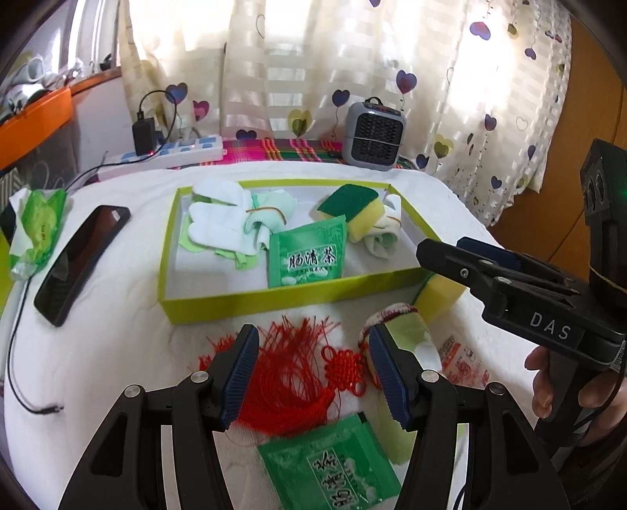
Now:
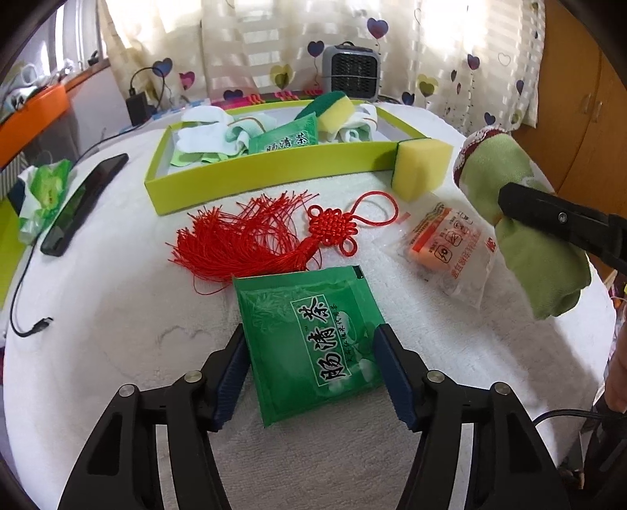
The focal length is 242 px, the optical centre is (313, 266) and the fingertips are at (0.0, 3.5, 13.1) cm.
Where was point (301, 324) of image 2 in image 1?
[316, 474]
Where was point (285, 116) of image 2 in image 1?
[307, 195]
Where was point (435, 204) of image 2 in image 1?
[447, 338]
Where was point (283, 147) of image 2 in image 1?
[309, 266]
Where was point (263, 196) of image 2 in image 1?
[285, 320]
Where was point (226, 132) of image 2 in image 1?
[244, 223]
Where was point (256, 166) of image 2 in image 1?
[282, 297]
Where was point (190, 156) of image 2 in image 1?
[203, 246]
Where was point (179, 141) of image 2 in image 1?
[191, 220]
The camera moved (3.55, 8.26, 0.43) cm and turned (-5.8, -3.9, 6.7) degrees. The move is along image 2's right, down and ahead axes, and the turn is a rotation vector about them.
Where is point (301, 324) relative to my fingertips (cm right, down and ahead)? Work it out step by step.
Match in image 1: (316, 474)
Lens distortion: too large to triangulate
Depth by eye ≈ 10.7 cm
Right of the camera = (x − centre x) × depth / focal length = (301 − 313) × 10.7 / 242 = -0.5 cm
Down from the camera = (y − centre y) × depth / focal length = (324 − 266) × 10.7 / 242 = 2.6 cm
From the fingertips = (right, down, depth) − fingertips = (-0.5, 2.6, 10.7) − (0.0, 3.5, 13.1) = (-0.5, -0.9, -2.4) cm
Is that point where the fingertips would close? maybe
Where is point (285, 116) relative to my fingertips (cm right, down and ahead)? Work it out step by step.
Match in image 1: (307, 195)
Lens distortion: too large to triangulate
Depth by eye ≈ 26.6 cm
Right of the camera ≈ -3.5 cm
Down from the camera ≈ -19.2 cm
From the fingertips = (right, down, depth) − fingertips = (-3.5, -19.2, 26.6) − (0.0, 3.5, 13.1) = (-3.5, -22.7, 13.5) cm
Is that point where the fingertips would close? no
